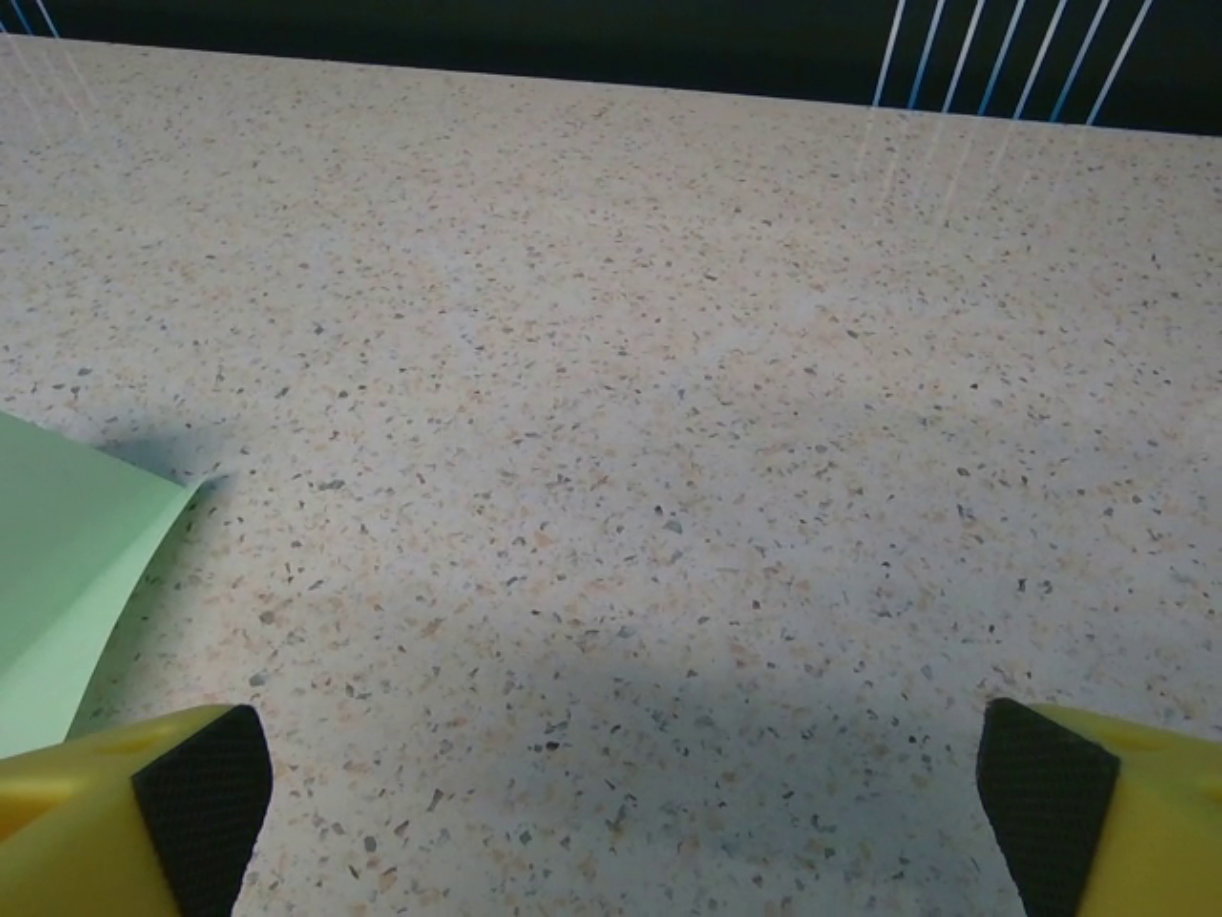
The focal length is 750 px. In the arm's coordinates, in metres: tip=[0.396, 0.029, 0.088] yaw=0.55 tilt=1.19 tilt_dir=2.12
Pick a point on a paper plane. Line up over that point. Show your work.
Paper plane: pixel (58, 553)
Spot straight below the gripper: (618, 892)
Gap right in the image ~ -0.150 m
Gap up in the image ~ 0.078 m
Image right, in the arm's axes = (cos(yaw), sin(yaw)) = (cos(0.55), sin(0.55)) = (0.853, 0.523)
Image up, in the arm's axes = (-sin(yaw), cos(yaw)) = (-0.523, 0.853)
Move = gap right * image right + gap up * image up = -0.150 * (0.853, 0.523) + 0.078 * (-0.523, 0.853) = (-0.169, -0.012) m
Target = tip + move = (0.396, 0.029) + (-0.169, -0.012) = (0.227, 0.017) m
Length of the move = sqrt((-0.169)**2 + (-0.012)**2) = 0.169 m
Lined up before moving (within 0.02 m)? 0.169 >= 0.02, so no
